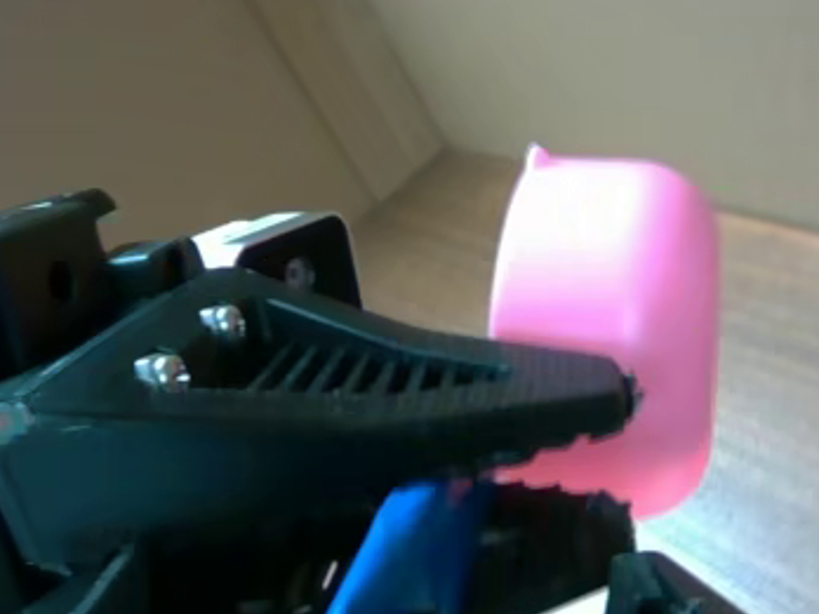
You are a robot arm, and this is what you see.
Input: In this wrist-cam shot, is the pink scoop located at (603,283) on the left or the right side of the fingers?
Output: Right
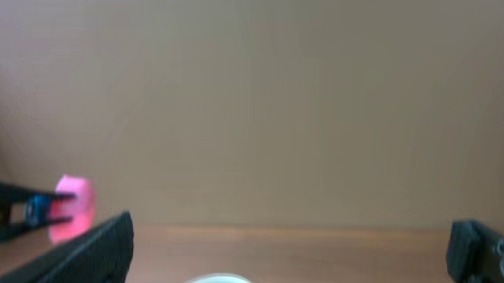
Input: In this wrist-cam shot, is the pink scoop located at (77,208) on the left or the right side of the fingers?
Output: Left
